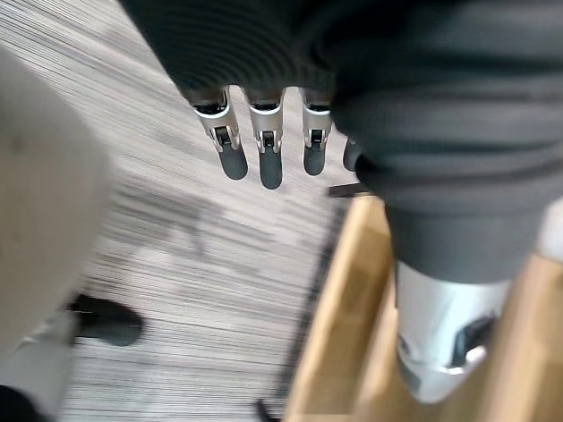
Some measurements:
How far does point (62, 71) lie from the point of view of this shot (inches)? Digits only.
18.3

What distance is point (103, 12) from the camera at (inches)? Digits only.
19.1

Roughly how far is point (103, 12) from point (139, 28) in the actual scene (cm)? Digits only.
58.7

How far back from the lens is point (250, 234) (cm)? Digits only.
61.1

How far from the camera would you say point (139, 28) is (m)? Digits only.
0.064

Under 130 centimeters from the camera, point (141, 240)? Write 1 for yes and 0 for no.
1

